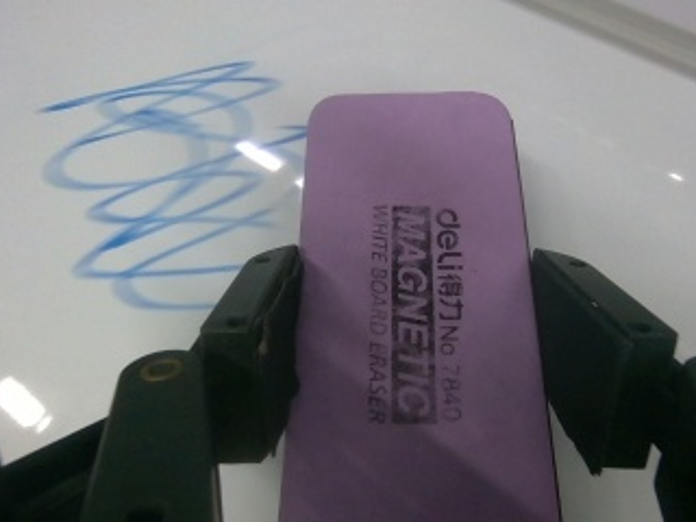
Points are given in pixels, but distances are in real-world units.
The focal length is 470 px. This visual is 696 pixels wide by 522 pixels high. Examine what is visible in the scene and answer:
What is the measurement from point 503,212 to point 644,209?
0.068 metres

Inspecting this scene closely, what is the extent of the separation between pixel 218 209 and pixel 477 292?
0.276ft

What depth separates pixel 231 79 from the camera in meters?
0.158

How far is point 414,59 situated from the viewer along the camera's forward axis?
0.514 feet

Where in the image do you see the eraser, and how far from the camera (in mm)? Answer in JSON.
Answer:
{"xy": [418, 294], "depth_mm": 88}

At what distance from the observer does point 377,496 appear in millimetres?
77

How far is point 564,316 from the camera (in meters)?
0.077

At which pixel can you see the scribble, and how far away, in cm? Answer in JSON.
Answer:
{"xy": [168, 185], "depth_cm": 14.4}

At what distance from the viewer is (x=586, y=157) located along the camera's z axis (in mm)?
139

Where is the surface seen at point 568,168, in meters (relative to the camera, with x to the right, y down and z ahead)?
(0.066, -0.028, 0.138)

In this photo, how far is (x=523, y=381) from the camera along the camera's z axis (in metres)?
0.081

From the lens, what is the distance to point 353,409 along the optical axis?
8.2 centimetres

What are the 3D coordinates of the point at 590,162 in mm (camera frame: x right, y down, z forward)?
(73, -30, 139)

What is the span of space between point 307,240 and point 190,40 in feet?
0.370

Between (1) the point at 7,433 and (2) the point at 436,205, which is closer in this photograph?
(2) the point at 436,205

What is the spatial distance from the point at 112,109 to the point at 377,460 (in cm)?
14.0

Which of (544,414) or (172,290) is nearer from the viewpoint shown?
(544,414)

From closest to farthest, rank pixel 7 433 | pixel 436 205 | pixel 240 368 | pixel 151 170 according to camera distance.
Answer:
pixel 240 368
pixel 436 205
pixel 7 433
pixel 151 170

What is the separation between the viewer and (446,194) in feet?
0.308
